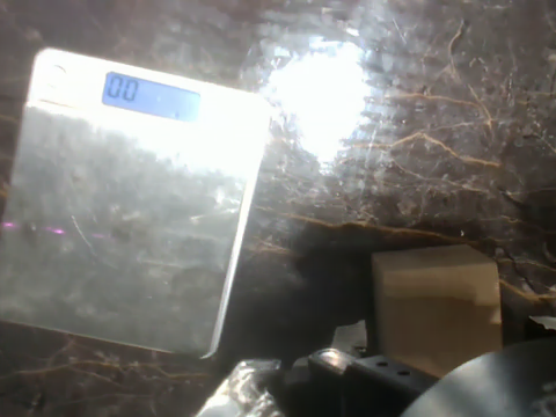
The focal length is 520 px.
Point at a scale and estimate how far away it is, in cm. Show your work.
Location: (141, 143)
Edges: (100, 338), (156, 72)
Apparent size = √((156 − 100)² + (338 − 72)²) = 272 px
True size ≈ 12.5 cm
Depth = focal length × true size ÷ apparent size = 520 × 12.5 ÷ 272 = 23.9 cm
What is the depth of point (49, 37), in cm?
24.3
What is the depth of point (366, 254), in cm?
26.1
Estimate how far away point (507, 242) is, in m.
0.27
